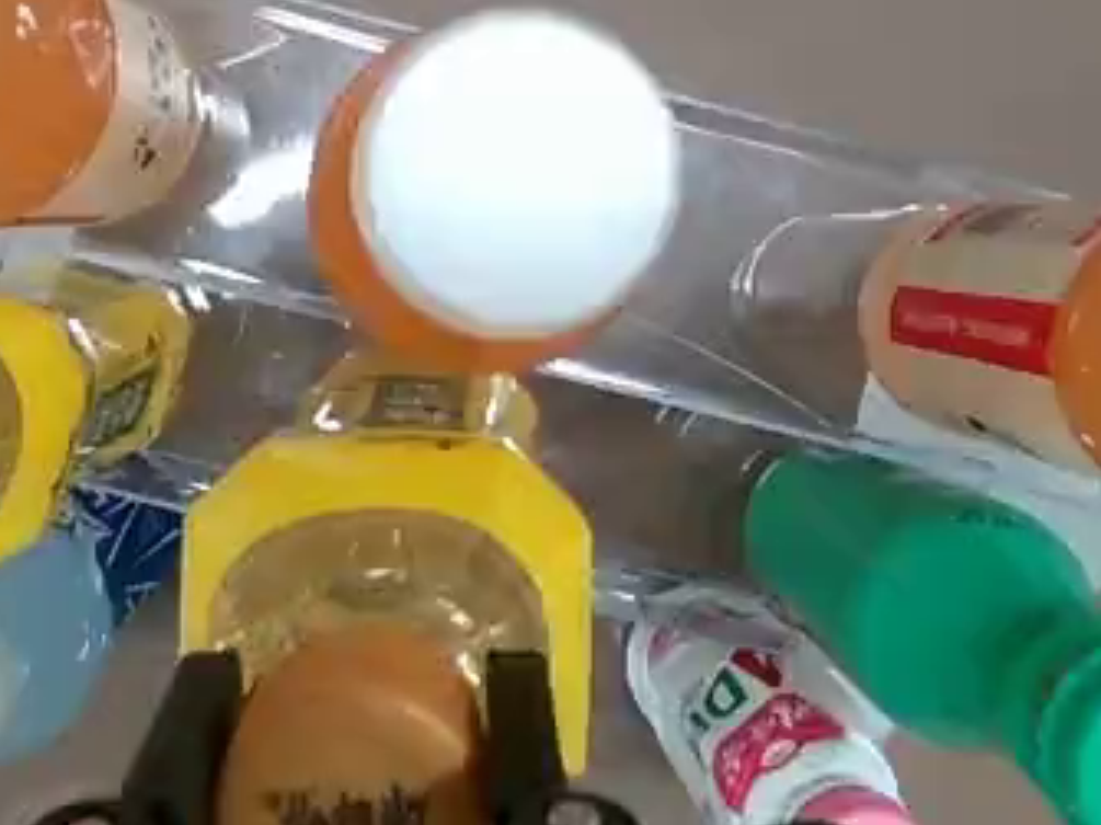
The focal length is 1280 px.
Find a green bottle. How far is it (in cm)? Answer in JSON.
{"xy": [944, 599], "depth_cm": 31.5}
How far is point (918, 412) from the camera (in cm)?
33.7
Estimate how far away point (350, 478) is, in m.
0.18
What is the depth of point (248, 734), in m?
0.13
